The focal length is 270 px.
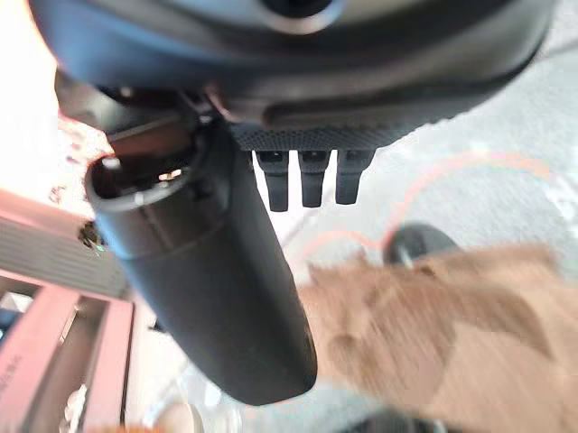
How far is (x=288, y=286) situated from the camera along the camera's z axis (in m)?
0.09

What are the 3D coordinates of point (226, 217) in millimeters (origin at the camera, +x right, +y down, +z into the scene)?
(-15, -2, 63)

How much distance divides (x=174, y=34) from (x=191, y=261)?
4.4 centimetres

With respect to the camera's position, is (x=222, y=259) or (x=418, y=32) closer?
(x=418, y=32)

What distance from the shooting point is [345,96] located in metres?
0.05

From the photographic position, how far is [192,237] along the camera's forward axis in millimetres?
60

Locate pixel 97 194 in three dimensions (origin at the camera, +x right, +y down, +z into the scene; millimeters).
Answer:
(-40, -6, 57)

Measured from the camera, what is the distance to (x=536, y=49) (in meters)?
0.05

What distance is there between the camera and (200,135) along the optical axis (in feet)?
0.20

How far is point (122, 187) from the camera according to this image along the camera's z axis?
6.2cm

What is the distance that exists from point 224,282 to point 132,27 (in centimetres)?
5.3

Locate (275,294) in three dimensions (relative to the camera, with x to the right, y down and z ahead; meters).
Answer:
(-0.004, 0.021, 0.083)

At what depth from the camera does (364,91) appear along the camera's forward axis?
0.05m

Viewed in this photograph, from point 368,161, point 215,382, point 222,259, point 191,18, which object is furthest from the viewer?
point 368,161

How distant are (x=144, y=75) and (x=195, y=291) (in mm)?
48

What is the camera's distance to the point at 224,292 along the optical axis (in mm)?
71

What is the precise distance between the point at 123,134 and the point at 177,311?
0.04 m

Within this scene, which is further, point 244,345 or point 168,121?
point 244,345

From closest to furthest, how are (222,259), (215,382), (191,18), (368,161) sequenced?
(191,18), (222,259), (215,382), (368,161)

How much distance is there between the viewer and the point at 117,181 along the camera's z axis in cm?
6.1

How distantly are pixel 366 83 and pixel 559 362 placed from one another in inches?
6.65

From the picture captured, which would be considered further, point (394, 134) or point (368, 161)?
point (368, 161)

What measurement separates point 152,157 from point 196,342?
0.05m
